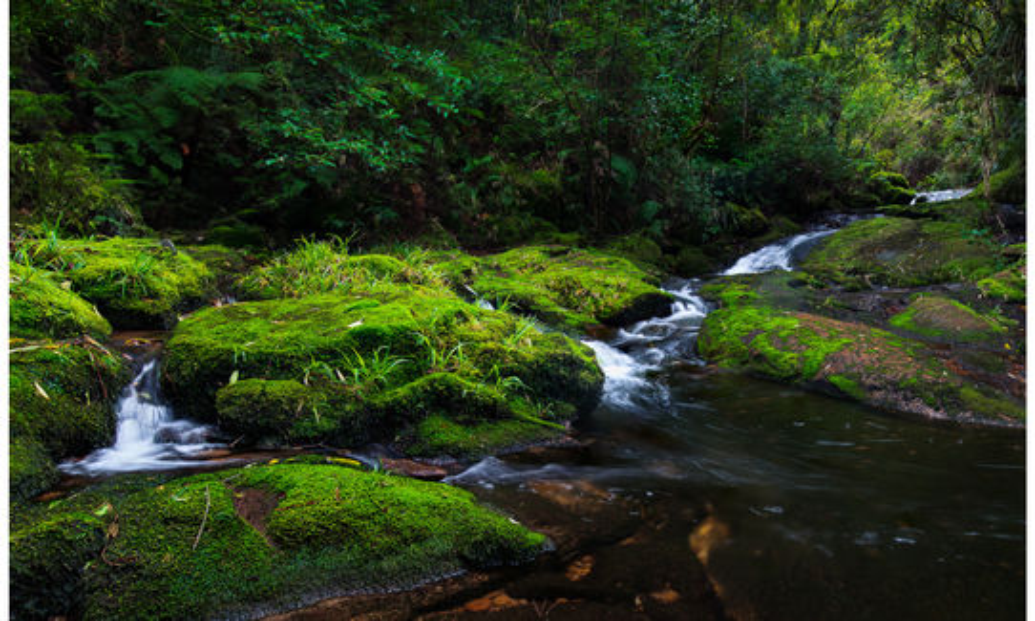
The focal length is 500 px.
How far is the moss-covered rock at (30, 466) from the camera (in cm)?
233.2
